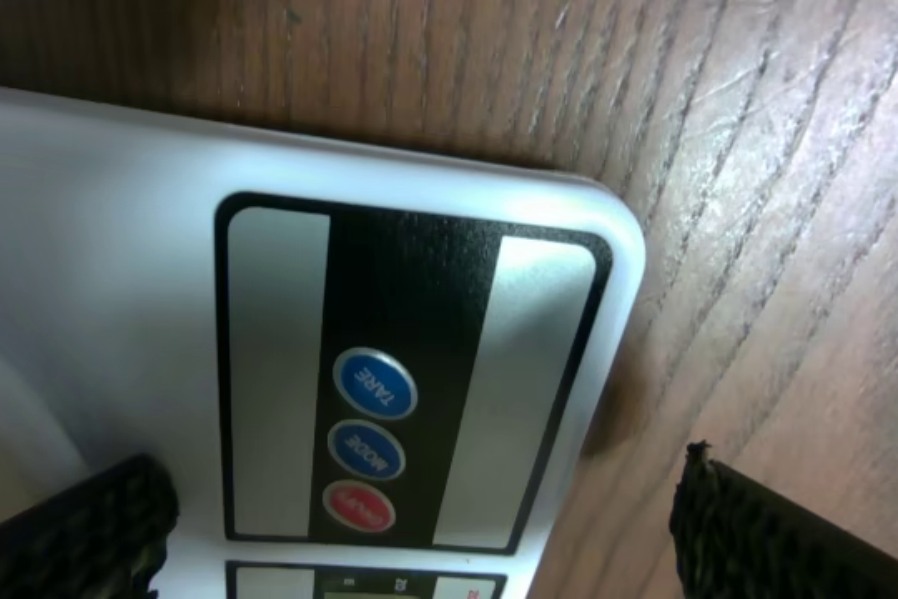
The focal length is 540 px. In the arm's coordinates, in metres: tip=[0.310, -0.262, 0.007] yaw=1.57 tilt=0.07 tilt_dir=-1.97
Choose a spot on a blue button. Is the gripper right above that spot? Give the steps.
Blue button: at (374, 381)
Spot straight below the gripper: (419, 488)
Error right in the image ≈ -0.007 m
Error up in the image ≈ 0.023 m
Image right, in the arm's axes = (cos(yaw), sin(yaw)) = (cos(1.57), sin(1.57)) = (0.001, 1.000)
Image up, in the arm's axes = (-sin(yaw), cos(yaw)) = (-1.000, 0.001)
Move = error right × image right + error up × image up = -0.007 × (0.001, 1.000) + 0.023 × (-1.000, 0.001) = (-0.023, -0.007) m
New position = tip + move = (0.310, -0.262) + (-0.023, -0.007) = (0.287, -0.269) m
Length of the move = √((-0.023)² + (-0.007)²) = 0.024 m
Lined up (within 0.02 m)? 0.024 ≥ 0.02, so no
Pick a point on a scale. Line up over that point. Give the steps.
Scale: at (308, 315)
Spot straight below the gripper: (419, 488)
Error right in the image ≈ -0.016 m
Error up in the image ≈ 0.035 m
Image right, in the arm's axes = (cos(yaw), sin(yaw)) = (cos(1.57), sin(1.57)) = (0.001, 1.000)
Image up, in the arm's axes = (-sin(yaw), cos(yaw)) = (-1.000, 0.001)
Move = error right × image right + error up × image up = -0.016 × (0.001, 1.000) + 0.035 × (-1.000, 0.001) = (-0.035, -0.016) m
New position = tip + move = (0.310, -0.262) + (-0.035, -0.016) = (0.275, -0.278) m
Length of the move = √((-0.035)² + (-0.016)²) = 0.038 m
Lined up already (within 0.02 m)? 0.038 ≥ 0.02, so no
